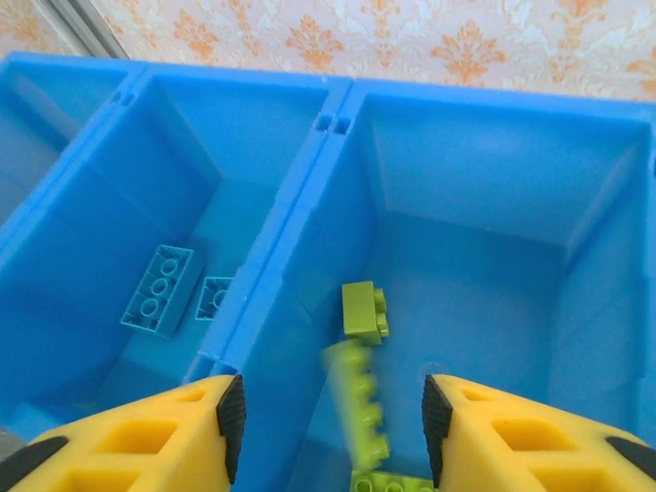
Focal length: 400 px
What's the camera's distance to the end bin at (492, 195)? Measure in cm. 24.9
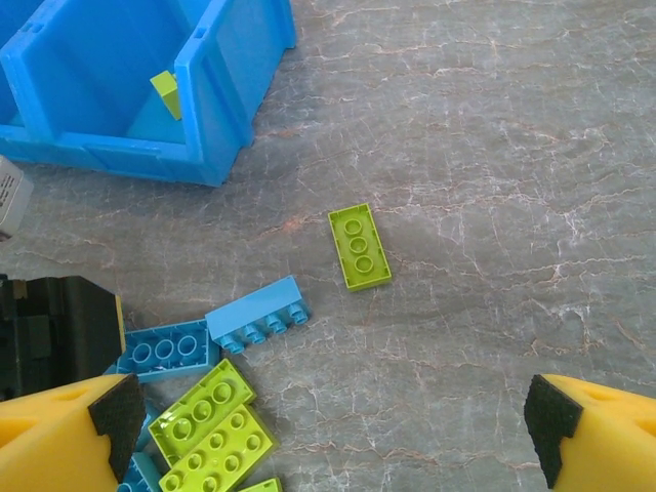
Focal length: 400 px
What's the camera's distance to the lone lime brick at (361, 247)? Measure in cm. 29.6
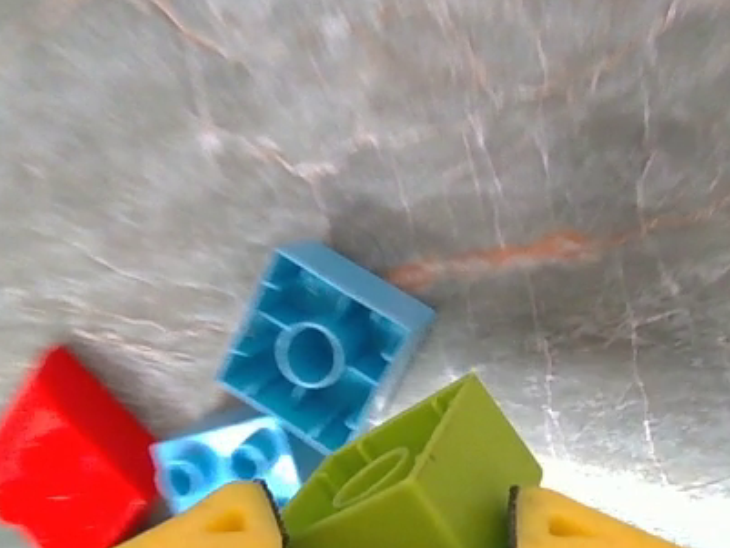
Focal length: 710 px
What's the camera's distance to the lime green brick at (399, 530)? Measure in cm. 8.3
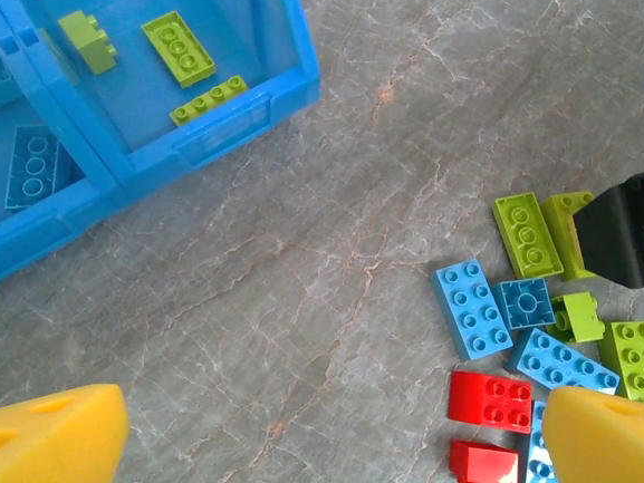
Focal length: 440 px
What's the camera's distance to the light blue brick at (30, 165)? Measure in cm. 30.4
